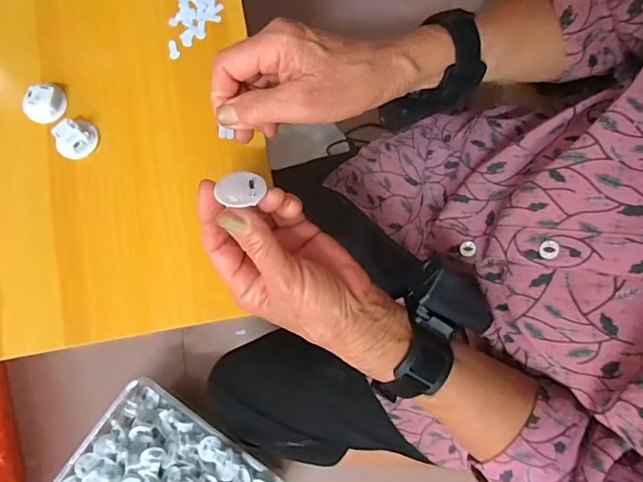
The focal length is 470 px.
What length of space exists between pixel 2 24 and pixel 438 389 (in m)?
0.46

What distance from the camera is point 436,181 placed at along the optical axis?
0.45 metres

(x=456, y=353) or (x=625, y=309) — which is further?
(x=456, y=353)

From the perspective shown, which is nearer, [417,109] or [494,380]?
[494,380]

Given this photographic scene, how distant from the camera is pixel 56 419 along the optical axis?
0.86 metres

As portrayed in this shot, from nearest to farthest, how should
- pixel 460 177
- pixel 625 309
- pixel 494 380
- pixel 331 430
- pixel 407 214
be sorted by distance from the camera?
pixel 625 309 < pixel 494 380 < pixel 460 177 < pixel 407 214 < pixel 331 430

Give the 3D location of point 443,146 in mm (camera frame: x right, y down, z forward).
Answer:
(119, -92, 452)

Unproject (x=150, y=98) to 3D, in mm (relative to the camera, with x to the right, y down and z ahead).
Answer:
(-142, -119, 388)

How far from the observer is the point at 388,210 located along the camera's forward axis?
47.4 centimetres

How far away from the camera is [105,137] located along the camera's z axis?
14.90 inches

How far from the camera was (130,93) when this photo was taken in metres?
0.39

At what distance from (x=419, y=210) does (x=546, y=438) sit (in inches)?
8.76

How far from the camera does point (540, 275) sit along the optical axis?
31.7 centimetres

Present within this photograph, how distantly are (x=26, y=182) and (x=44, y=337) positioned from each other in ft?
0.40

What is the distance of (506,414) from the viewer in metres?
0.32

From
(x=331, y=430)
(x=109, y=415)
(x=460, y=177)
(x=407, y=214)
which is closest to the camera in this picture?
(x=460, y=177)

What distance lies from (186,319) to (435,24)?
28.0 centimetres

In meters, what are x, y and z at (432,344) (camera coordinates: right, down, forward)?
(0.078, 0.072, 0.324)

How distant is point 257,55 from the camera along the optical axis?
0.29m

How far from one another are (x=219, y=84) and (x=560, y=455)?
0.34 m

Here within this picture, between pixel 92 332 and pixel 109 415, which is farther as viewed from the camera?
pixel 109 415

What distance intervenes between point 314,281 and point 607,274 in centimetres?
18.3

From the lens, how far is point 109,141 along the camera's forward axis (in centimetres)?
37.8
